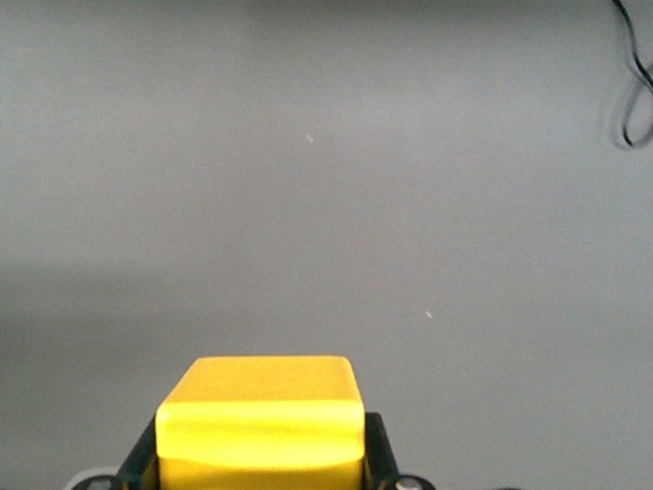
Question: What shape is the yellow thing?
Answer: It is boxy, with rounded corners and a top that narrows toward the far edge.

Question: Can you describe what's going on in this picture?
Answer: The view looks out over a mostly empty, plain grey surface with a few tiny pale specks on it. A bright yellow block-like piece with black parts on either side sits at the bottom edge. A thin dark cord curls into view at the upper right.

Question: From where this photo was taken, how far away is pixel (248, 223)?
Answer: 561 mm or so.

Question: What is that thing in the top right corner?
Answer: A thin black cord or cable

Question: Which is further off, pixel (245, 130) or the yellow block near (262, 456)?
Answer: Pixel (245, 130), by depth.

